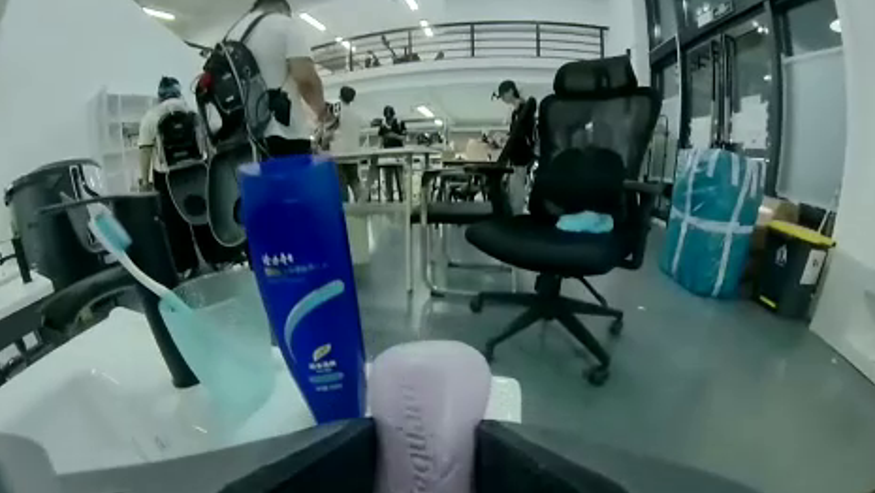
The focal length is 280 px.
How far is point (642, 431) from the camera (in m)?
0.618
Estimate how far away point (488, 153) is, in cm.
247.7
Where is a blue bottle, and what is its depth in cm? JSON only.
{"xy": [292, 215], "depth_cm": 13.3}
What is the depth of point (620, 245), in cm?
73.8
